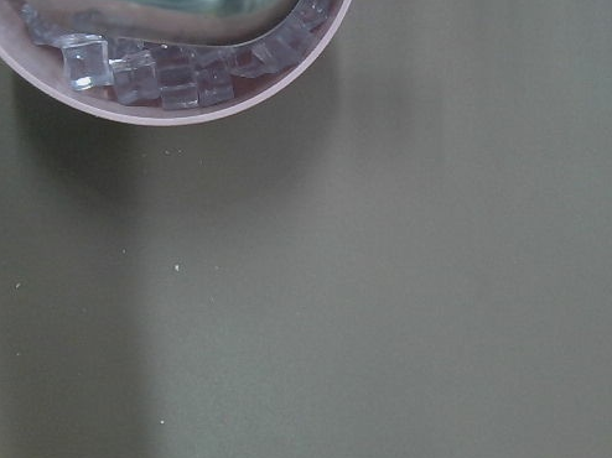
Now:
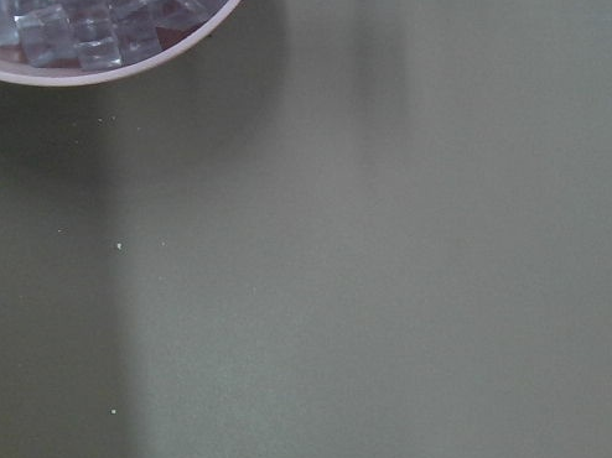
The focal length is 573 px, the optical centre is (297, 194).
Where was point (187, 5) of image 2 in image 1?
[261, 58]
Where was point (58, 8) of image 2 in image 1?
[146, 54]
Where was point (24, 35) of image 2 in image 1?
[116, 76]
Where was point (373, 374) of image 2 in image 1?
[402, 399]
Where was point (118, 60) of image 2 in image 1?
[195, 101]
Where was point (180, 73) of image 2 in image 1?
[240, 114]
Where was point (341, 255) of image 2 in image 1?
[377, 286]
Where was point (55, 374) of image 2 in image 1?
[109, 385]
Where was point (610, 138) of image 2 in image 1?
out of view
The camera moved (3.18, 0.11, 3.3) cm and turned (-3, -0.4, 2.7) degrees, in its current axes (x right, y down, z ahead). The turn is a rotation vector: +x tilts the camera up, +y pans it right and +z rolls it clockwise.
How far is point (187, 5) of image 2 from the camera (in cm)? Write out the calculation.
Same point in image 1: (261, 58)
Lens distortion: small
With the camera's turn undone = (261, 58) rotated by (3, 0.4, -2.7) degrees = (257, 28)
Disparity in x = 257 - 187 = 70 px
Pixels from centre = 257 - 297 = -40 px
Depth = (focal length * move right - pixels from centre * move ahead) / disparity = (573 * 3.18 - (-40) * 3.3) / 70 = (1822.14 - (-132)) / 70 = 1954.14 / 70 = 27.9 cm
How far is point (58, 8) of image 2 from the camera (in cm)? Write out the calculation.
Same point in image 1: (146, 54)
Lens distortion: small
With the camera's turn undone = (146, 54) rotated by (3, 0.4, -2.7) degrees = (141, 29)
Disparity in x = 141 - 58 = 83 px
Pixels from centre = 141 - 297 = -156 px
Depth = (focal length * move right - pixels from centre * move ahead) / disparity = (573 * 3.18 - (-156) * 3.3) / 83 = (1822.14 - (-514.8)) / 83 = 2336.94 / 83 = 28.2 cm
